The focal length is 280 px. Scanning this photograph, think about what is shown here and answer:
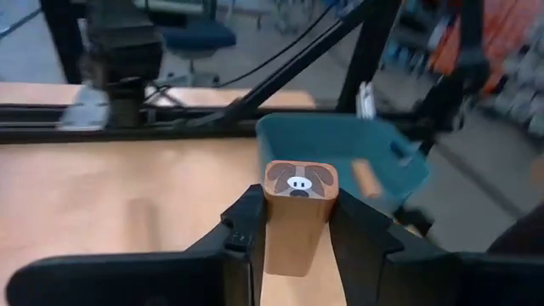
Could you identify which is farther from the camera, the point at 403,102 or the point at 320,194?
the point at 403,102

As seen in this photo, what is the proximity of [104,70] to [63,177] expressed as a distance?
14.0 centimetres

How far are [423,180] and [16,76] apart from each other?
2.61m

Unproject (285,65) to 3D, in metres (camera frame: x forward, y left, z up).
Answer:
(0.420, -0.017, 0.137)

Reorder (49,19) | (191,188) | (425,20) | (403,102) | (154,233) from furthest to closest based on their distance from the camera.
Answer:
(425,20), (403,102), (49,19), (191,188), (154,233)

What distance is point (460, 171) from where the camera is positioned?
81.22 inches

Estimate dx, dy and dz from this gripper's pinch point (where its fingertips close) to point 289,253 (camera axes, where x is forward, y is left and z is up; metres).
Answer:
(0.004, 0.004, -0.021)

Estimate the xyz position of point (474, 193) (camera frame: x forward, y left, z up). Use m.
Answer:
(1.877, -1.380, -0.258)

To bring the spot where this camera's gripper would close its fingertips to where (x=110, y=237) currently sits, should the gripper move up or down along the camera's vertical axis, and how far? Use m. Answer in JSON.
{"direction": "down", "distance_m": 0.066}

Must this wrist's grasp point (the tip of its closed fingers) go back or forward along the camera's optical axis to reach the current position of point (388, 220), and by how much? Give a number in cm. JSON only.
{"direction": "back", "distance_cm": 3.1}

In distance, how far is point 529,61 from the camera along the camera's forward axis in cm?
231.2

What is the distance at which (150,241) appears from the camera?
0.948 ft

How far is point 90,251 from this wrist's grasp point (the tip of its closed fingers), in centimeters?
26.2

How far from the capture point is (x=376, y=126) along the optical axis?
417 millimetres

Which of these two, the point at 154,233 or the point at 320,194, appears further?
the point at 154,233

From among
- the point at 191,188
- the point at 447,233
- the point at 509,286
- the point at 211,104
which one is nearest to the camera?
the point at 509,286

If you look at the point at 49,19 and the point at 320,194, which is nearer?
the point at 320,194

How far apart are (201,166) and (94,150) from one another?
0.15 metres

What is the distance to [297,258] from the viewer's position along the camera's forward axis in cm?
11.5

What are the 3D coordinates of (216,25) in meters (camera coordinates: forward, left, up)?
(2.001, 0.424, 0.949)

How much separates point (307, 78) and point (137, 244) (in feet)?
8.65

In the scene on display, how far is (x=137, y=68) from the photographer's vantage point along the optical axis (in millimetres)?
355

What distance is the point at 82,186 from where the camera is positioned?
0.33m

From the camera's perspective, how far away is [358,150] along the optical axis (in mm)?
445

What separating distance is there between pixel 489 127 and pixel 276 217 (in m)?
3.44

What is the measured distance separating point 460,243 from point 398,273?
1.80 meters

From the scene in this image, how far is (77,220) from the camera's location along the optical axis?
0.962 feet
